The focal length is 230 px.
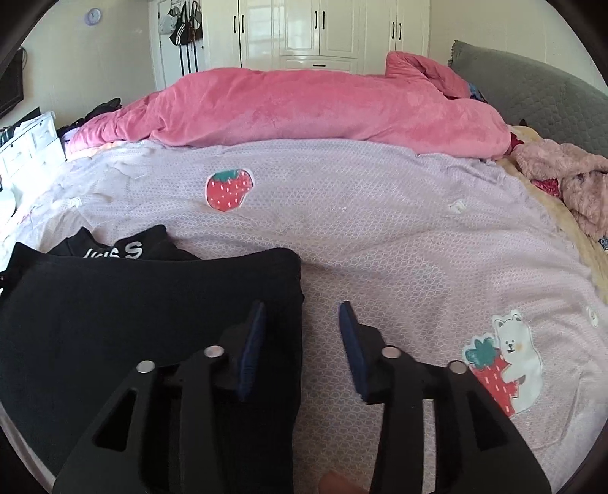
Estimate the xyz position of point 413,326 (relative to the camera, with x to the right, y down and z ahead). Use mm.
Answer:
(76, 52, 141)

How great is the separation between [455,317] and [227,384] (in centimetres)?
16.1

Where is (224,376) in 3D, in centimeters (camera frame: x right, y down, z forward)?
(-2.6, 4.2, 6.7)

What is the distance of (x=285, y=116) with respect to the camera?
0.296 m

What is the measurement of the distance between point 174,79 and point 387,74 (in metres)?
2.977

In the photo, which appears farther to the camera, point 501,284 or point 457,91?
point 457,91

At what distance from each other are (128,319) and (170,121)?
1.421 ft

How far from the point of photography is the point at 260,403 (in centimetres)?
9.5

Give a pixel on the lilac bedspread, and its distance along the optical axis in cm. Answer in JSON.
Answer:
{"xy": [380, 228], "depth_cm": 20.2}

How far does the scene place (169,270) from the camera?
0.154m

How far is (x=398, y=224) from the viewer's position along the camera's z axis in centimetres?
20.6

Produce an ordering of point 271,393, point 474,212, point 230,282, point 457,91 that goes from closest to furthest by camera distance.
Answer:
point 271,393, point 230,282, point 474,212, point 457,91

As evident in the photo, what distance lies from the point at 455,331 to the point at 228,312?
0.511 feet

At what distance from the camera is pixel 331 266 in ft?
0.569

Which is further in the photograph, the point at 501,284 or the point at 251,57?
the point at 251,57

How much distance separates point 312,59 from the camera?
1771 millimetres

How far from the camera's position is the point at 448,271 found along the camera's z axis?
0.552ft

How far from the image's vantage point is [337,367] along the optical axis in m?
0.124
